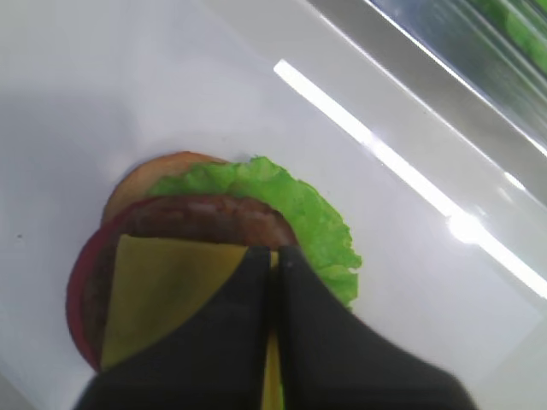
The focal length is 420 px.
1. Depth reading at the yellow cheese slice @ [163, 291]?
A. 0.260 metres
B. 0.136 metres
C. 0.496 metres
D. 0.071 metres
B. 0.136 metres
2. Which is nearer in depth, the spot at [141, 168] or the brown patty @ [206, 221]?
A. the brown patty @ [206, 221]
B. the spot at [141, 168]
A. the brown patty @ [206, 221]
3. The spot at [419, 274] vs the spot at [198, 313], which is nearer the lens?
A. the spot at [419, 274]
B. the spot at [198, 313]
B. the spot at [198, 313]
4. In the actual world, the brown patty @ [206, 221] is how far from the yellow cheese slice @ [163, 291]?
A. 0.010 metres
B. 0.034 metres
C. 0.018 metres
B. 0.034 metres
